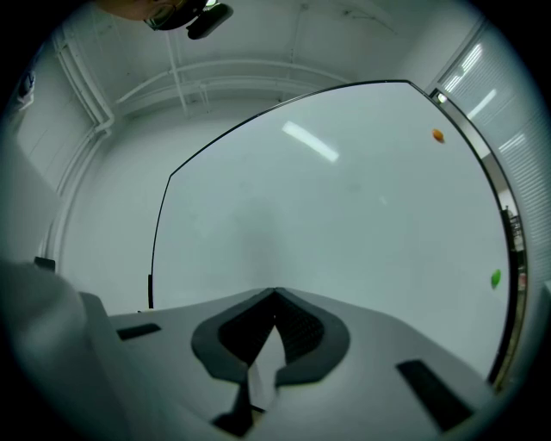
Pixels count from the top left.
Q: The spot at pixel [170, 274] — depth?
a: 92 millimeters b: 372 millimeters c: 46 millimeters d: 185 millimeters
A: b
Q: Find the depth of the spot at pixel [286, 164].
a: 163 millimeters b: 270 millimeters
A: b
Q: camera to the spot at pixel [381, 218] distance pls
a: 258 millimeters b: 110 millimeters c: 169 millimeters
A: c
Q: Depth of the spot at pixel [269, 166] from the viewer?
a: 28 millimeters b: 133 millimeters c: 291 millimeters d: 61 millimeters
A: c
Q: How far back from the lens is the spot at pixel [175, 152]?
a: 588 millimeters b: 1885 millimeters c: 1053 millimeters d: 3375 millimeters
A: c
